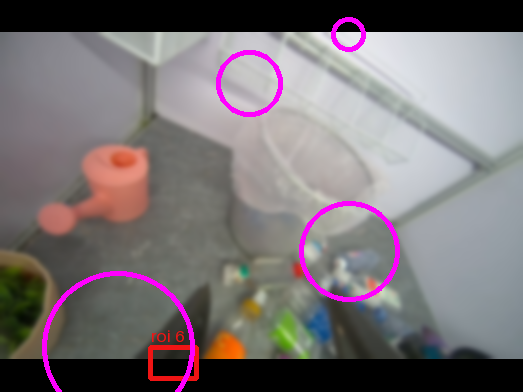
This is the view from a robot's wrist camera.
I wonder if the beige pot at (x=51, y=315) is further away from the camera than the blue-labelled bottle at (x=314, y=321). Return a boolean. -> false
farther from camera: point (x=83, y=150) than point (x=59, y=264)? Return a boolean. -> true
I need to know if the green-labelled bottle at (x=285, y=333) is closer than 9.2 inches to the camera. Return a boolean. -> false
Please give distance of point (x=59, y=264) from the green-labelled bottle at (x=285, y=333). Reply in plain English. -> Looks like 16.7 inches.
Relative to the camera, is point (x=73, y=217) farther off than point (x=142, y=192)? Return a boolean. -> false
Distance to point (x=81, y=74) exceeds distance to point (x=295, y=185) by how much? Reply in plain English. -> Around 3.7 inches deeper.
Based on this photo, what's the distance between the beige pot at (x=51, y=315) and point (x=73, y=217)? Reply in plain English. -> I get 4.5 inches.
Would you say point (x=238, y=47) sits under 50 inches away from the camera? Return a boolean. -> true
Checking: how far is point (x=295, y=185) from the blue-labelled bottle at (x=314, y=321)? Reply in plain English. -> Looks like 12.2 inches.
